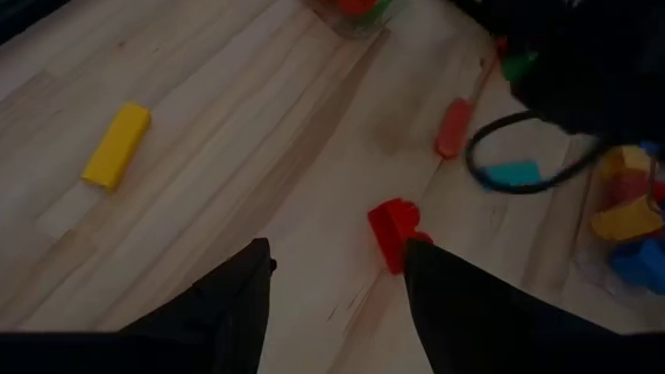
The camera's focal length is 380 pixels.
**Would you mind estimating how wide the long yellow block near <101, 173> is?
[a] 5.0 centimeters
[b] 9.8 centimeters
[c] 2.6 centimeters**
c

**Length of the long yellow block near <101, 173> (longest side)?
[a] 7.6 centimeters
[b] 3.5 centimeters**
a

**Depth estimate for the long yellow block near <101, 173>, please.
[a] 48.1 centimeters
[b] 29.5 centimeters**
b

